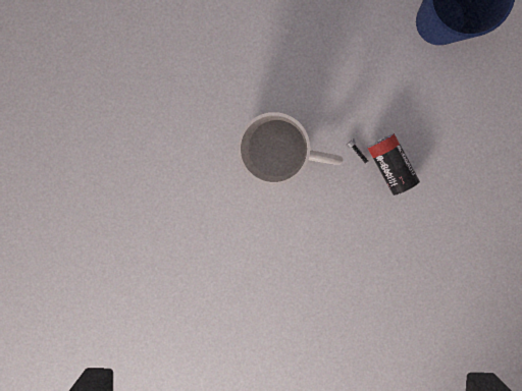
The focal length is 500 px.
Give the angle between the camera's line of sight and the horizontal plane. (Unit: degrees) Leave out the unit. 83
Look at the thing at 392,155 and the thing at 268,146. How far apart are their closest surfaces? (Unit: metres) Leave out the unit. 0.039
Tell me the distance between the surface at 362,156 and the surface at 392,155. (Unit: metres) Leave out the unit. 0.038
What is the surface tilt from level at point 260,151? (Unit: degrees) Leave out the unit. 0
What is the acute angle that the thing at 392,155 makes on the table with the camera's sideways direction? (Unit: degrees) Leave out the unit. 61
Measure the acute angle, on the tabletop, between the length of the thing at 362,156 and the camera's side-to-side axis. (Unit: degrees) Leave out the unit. 50
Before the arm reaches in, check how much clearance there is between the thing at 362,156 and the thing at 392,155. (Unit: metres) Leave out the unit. 0.006
